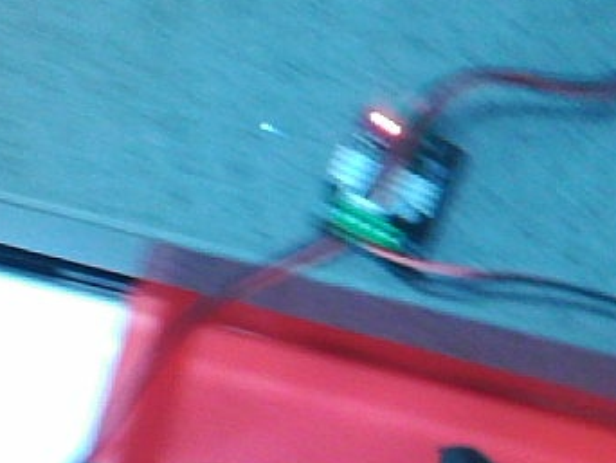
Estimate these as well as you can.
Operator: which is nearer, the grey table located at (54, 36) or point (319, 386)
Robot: The grey table located at (54, 36).
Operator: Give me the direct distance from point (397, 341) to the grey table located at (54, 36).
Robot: Approx. 158 mm.
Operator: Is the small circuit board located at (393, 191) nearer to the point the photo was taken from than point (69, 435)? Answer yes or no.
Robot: Yes.
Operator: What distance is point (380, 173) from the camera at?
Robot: Approx. 281 mm.
